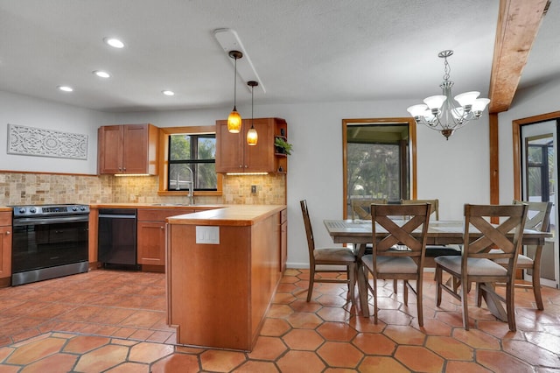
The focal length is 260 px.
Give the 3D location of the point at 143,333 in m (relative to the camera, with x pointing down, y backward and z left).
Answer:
(1.14, -2.04, 1.07)

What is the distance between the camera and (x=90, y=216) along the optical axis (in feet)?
12.1

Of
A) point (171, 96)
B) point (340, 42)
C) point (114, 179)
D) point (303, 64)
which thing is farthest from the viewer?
point (114, 179)

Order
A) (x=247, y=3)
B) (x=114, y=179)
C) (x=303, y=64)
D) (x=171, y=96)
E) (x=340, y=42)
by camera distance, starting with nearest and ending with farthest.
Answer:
(x=247, y=3) → (x=340, y=42) → (x=303, y=64) → (x=171, y=96) → (x=114, y=179)

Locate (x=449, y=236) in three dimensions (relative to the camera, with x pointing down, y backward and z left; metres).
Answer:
(0.43, -2.22, -1.43)

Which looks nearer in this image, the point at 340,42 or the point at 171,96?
the point at 340,42

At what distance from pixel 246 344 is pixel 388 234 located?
1376 mm

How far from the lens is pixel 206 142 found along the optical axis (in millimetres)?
4328

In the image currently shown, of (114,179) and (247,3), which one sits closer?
(247,3)

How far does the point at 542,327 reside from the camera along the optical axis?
6.91ft

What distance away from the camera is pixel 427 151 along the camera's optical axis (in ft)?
12.2

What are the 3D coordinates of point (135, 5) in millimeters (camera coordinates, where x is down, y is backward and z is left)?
(-1272, -1848, 1020)

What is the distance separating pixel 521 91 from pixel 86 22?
4.78m

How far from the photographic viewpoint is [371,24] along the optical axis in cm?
205

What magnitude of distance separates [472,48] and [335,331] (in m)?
2.75

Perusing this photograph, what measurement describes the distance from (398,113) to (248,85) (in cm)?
217

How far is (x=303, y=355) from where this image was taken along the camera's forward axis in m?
1.77

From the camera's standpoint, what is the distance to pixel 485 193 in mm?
3600

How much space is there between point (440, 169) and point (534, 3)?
2.40 m

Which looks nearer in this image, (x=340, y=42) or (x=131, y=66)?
(x=340, y=42)

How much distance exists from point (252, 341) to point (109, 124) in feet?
13.9

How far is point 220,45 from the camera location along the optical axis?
7.64 feet

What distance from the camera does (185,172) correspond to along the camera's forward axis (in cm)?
432
